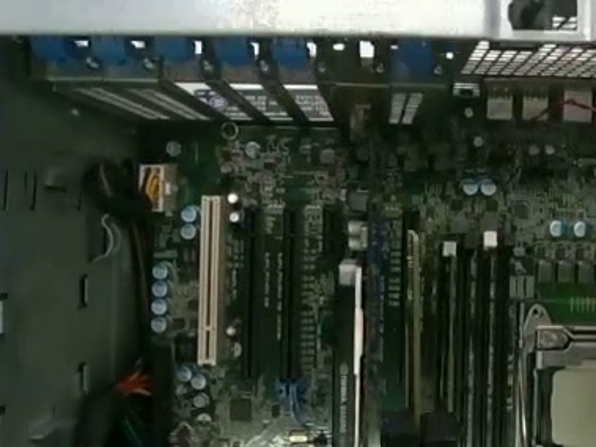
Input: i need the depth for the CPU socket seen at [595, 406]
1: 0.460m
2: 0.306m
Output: 2
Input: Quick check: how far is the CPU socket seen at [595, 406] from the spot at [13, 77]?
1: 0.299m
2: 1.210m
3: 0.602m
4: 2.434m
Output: 1
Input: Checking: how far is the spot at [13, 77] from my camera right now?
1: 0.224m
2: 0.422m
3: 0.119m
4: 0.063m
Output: 1
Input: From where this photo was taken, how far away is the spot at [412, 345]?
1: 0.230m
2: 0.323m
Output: 2
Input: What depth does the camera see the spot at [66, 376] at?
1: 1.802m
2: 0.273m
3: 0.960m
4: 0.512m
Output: 2
